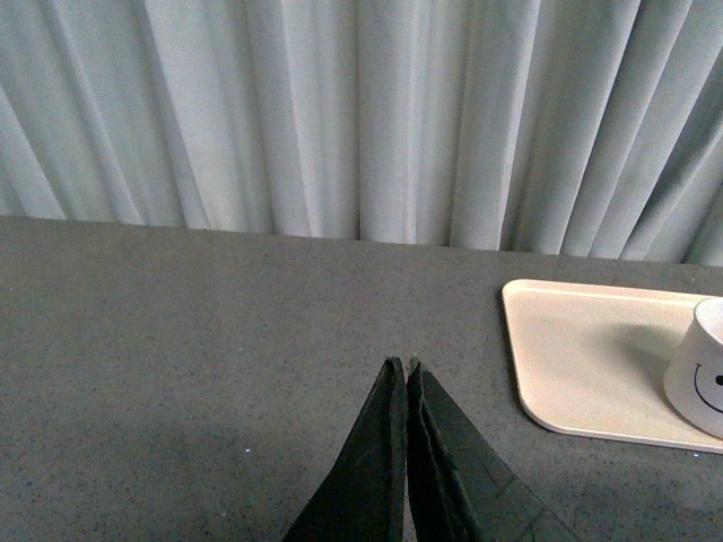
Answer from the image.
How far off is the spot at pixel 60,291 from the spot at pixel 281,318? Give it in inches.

about 11.1 in

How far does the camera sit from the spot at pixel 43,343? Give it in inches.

about 18.1 in

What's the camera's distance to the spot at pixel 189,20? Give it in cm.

about 51.4 cm

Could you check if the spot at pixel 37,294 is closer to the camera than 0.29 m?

nope

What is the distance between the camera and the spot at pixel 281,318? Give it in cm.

about 50.0 cm

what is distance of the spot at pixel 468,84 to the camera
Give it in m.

about 0.531 m

